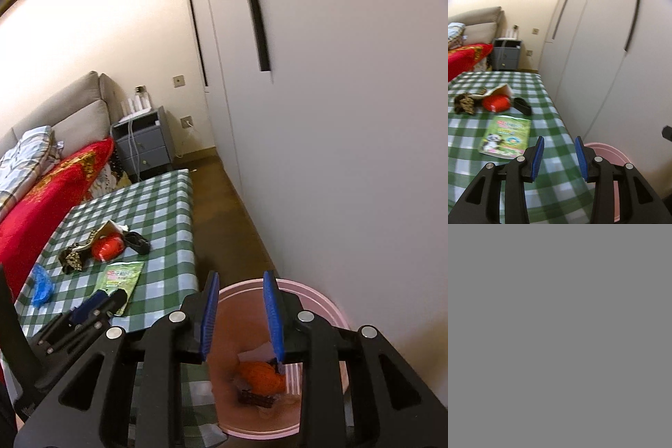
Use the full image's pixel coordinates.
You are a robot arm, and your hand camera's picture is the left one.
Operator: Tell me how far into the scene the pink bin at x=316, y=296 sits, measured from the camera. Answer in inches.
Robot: 11.4
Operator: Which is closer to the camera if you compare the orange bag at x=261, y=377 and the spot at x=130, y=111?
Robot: orange bag at x=261, y=377
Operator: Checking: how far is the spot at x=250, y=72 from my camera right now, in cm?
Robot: 35.1
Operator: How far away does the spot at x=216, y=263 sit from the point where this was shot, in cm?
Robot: 81.6
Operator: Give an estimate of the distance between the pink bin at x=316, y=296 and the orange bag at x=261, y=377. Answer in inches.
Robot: 8.8
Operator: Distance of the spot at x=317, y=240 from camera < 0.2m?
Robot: no
